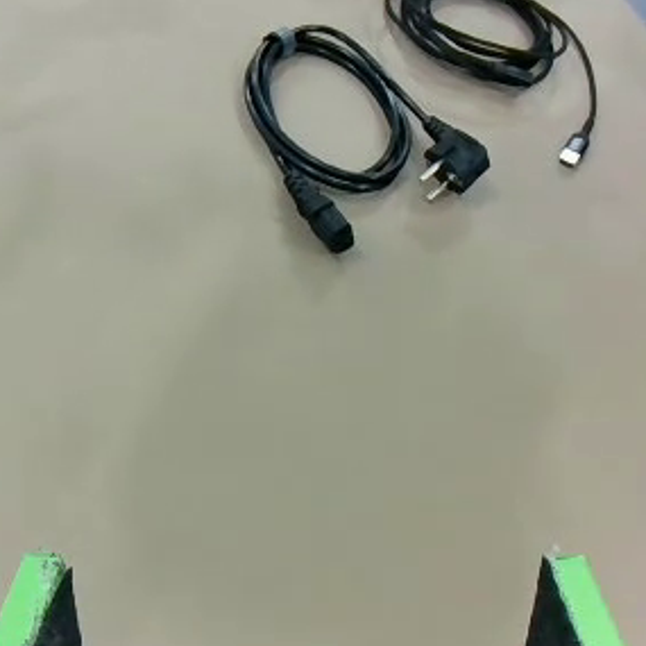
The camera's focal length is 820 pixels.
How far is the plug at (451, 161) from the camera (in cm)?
53.8
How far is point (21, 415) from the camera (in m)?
0.421
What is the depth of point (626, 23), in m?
0.638
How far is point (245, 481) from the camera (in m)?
0.416
